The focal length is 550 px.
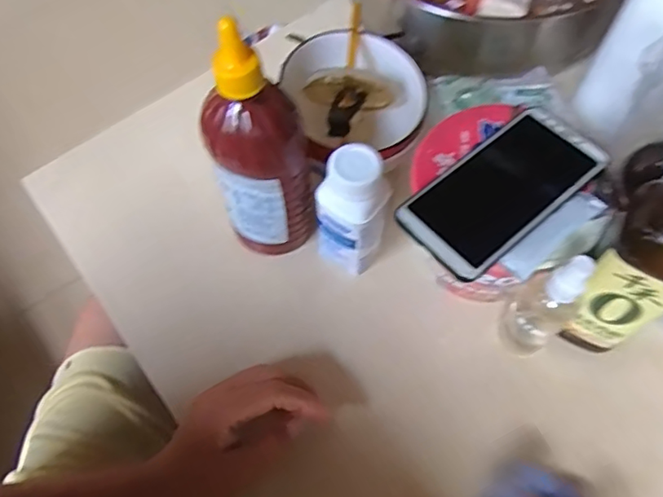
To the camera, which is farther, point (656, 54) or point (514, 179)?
point (514, 179)

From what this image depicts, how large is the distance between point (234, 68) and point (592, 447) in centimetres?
39.1

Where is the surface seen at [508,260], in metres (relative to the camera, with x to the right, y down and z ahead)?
(0.123, 0.008, 0.385)

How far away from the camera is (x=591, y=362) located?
471 millimetres

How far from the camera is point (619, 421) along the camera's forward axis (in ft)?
1.458

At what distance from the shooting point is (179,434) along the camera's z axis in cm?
40.3

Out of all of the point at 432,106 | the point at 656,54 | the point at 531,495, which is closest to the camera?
the point at 656,54

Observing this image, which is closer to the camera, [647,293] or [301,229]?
[647,293]

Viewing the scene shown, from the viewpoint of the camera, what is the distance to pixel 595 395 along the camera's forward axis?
1.499ft

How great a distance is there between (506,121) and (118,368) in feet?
1.422

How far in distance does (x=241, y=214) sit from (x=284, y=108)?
0.119 metres

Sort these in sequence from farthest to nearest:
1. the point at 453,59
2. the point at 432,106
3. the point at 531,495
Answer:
the point at 453,59, the point at 432,106, the point at 531,495

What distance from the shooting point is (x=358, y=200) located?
1.343 feet

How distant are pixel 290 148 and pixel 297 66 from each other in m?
0.151

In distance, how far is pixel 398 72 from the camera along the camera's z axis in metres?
0.520

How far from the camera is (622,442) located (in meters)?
0.436

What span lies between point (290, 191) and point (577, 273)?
0.215m

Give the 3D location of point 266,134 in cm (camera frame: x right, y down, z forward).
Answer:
(-4.6, -8.1, 38.8)

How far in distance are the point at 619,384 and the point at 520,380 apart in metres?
0.078

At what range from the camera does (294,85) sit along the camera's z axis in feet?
1.733

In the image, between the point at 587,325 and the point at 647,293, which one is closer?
the point at 647,293

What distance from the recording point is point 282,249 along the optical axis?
1.706ft

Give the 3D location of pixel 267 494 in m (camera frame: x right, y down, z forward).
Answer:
(-0.050, 0.194, 0.434)
